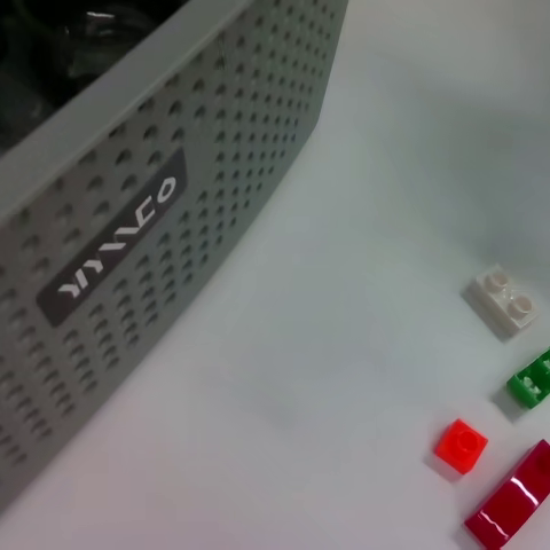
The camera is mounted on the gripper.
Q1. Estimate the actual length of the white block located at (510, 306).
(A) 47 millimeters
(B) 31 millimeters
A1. B

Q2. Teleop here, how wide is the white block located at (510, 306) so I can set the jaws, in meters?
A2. 0.018 meters

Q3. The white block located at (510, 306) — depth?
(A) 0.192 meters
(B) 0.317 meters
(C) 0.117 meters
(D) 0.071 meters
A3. B

